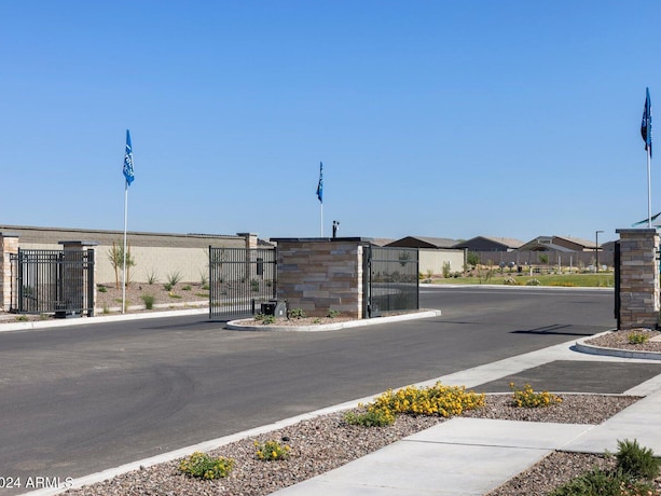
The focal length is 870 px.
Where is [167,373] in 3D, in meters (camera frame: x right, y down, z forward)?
(-2.84, 2.19, 15.23)

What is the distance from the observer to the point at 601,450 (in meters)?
8.44

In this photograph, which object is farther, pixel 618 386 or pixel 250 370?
pixel 250 370

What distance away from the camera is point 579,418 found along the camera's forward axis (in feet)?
33.7

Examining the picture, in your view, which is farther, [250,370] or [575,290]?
[575,290]

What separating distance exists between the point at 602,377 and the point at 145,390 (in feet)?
24.2

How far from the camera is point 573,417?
34.0 feet

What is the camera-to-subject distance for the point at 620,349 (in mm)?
17664

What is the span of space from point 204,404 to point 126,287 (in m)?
29.6

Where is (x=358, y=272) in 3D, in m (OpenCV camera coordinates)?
(0.88, 0.76, 27.48)

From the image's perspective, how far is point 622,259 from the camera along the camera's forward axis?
72.4 ft

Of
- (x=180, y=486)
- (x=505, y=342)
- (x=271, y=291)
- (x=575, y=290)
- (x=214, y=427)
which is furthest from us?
(x=575, y=290)

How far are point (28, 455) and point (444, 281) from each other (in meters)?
58.3

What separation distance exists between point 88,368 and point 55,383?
75.7 inches

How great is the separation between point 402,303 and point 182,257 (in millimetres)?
22179

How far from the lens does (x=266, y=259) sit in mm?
49008

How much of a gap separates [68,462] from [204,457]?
1.70 meters

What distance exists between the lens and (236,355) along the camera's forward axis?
18.3 metres

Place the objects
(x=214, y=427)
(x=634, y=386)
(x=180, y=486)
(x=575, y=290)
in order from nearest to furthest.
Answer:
(x=180, y=486) < (x=214, y=427) < (x=634, y=386) < (x=575, y=290)

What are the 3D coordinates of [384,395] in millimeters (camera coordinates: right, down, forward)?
(702, 1916, 11368)

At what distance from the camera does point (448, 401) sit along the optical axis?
1077 centimetres

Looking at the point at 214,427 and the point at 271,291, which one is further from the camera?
the point at 271,291

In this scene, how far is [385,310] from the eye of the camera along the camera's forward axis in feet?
97.8
